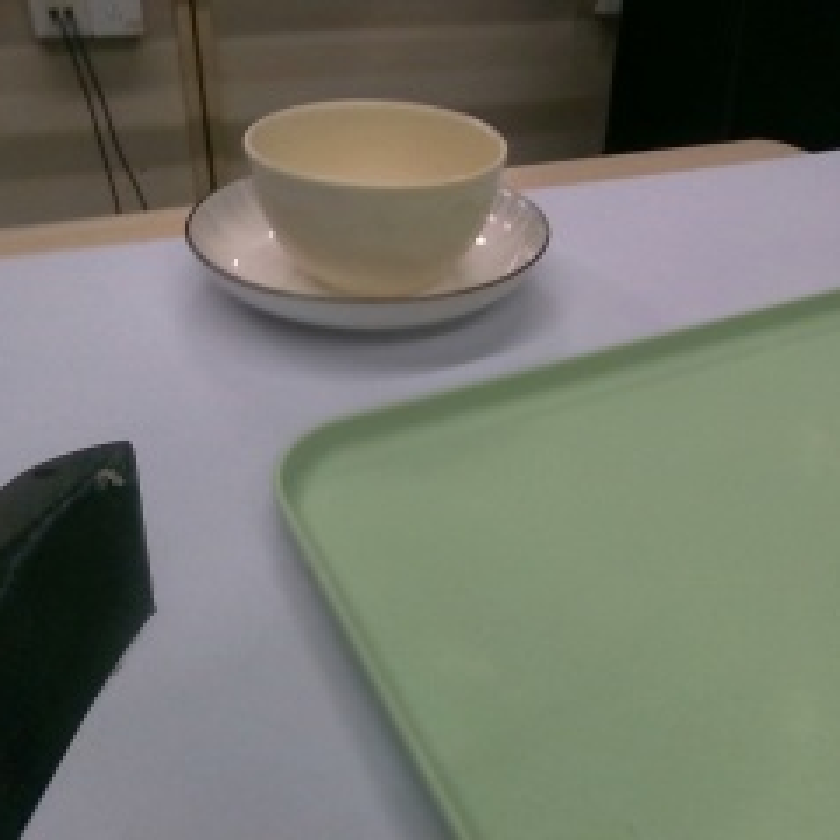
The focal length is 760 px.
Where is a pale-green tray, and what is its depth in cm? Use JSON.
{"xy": [579, 523], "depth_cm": 25.5}
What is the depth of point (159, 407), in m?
0.302
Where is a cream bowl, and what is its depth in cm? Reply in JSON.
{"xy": [376, 211], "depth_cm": 31.4}
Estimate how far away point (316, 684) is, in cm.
20.5
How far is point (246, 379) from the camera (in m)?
0.322
